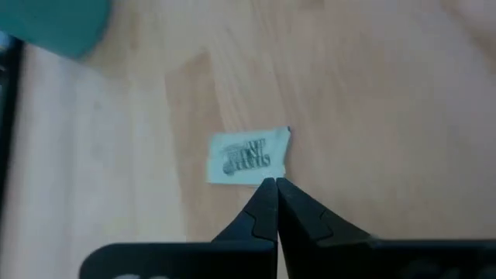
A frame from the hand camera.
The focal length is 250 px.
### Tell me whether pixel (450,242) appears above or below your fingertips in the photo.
below

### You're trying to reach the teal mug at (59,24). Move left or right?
left

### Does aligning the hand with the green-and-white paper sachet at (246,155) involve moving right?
no

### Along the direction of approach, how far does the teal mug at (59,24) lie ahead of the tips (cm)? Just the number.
20.1

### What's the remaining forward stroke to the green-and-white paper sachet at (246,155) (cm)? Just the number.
5.1

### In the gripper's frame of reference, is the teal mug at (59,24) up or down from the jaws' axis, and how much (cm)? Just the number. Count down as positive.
-8.4

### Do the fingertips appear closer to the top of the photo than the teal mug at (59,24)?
no

